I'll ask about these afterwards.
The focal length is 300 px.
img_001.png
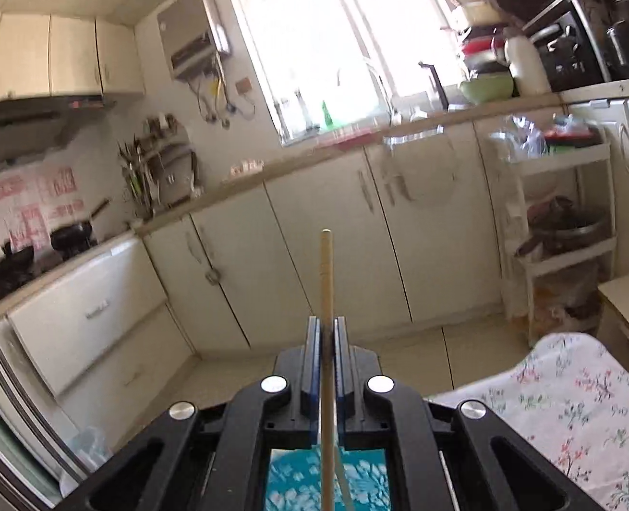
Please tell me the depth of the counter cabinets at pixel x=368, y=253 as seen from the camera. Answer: 40.8 inches
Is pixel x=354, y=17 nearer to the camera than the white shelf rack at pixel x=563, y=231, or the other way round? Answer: the white shelf rack at pixel x=563, y=231
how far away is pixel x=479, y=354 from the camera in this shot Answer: 33.4 inches
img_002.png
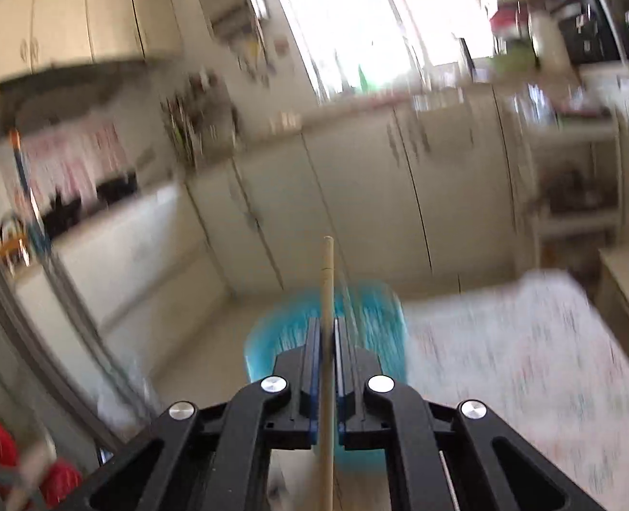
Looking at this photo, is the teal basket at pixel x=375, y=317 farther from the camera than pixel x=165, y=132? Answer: nope
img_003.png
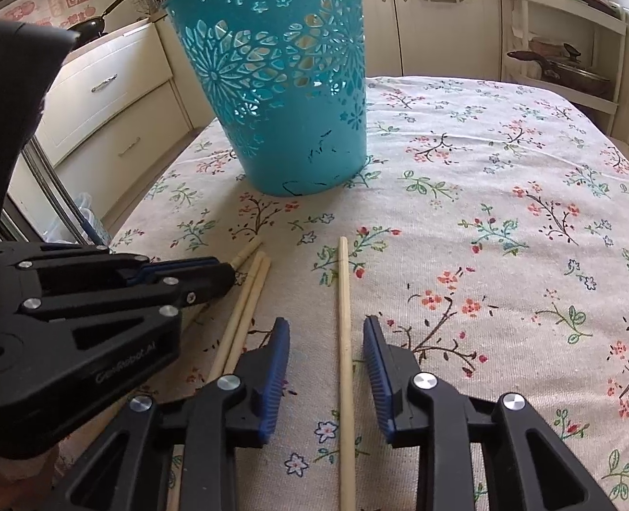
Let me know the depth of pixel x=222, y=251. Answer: 7.2 inches
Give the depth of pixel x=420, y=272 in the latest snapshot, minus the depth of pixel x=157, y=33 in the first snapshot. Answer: -48.5 inches
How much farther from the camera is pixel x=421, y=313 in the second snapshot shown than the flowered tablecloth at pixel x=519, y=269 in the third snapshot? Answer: 12.3 inches
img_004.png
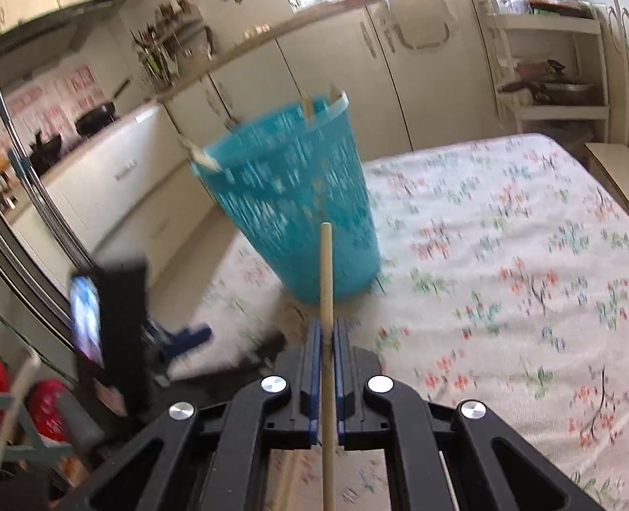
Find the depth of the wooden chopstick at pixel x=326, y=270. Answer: 6.0 inches
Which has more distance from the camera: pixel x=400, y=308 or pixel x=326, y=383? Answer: pixel x=400, y=308
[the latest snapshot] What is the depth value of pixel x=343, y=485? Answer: 5.6 inches
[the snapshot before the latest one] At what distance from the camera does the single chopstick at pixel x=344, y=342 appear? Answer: 4.9 inches
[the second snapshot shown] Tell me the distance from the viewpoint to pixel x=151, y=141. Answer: 70.5 inches
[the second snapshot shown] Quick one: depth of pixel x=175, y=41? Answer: 57.6 inches
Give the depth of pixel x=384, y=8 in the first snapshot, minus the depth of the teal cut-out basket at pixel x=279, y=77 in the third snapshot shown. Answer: 38.6 inches
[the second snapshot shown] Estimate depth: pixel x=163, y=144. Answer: 73.3 inches
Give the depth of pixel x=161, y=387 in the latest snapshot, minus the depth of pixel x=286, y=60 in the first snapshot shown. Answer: -47.8 inches
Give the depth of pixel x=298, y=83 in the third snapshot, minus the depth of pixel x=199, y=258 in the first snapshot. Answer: -43.0 inches
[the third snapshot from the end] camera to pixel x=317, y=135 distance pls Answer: 42.6 inches
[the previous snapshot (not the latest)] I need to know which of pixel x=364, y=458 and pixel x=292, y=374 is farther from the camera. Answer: pixel x=292, y=374
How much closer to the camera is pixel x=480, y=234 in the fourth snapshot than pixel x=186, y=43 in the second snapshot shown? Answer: 50.4 inches
